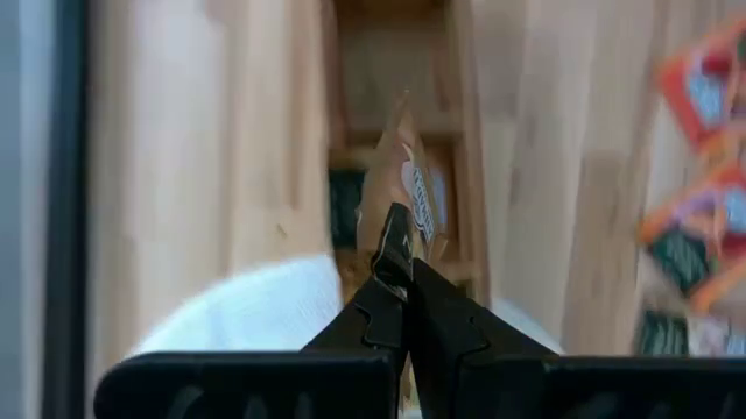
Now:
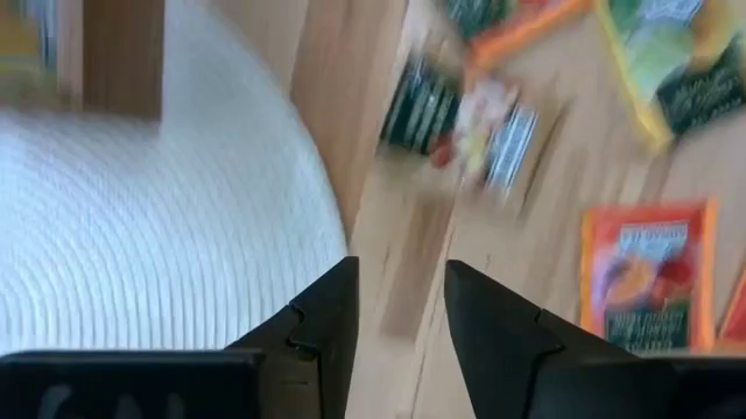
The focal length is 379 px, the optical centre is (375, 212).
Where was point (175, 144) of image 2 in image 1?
hidden
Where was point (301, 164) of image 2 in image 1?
hidden
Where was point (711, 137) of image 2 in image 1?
out of view
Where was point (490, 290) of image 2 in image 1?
on the gripper
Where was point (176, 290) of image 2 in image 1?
out of view
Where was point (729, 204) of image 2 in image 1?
out of view
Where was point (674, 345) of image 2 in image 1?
out of view
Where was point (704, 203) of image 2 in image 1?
out of view
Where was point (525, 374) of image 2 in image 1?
on the gripper
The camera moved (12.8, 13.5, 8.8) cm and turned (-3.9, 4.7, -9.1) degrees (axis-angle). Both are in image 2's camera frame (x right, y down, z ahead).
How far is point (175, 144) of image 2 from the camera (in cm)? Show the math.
Match in image 1: hidden, so can't triangulate
Depth by eye ≈ 17.3 cm
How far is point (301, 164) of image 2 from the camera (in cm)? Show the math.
Match in image 1: hidden, so can't triangulate
Depth by eye ≈ 17.6 cm
